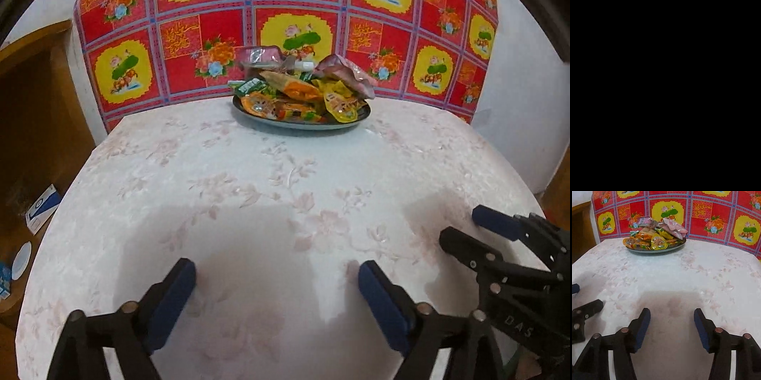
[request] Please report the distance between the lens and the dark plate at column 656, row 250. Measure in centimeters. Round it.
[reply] 21 cm
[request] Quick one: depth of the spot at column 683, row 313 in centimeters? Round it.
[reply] 13 cm
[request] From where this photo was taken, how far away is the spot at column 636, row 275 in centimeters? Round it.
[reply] 18 cm
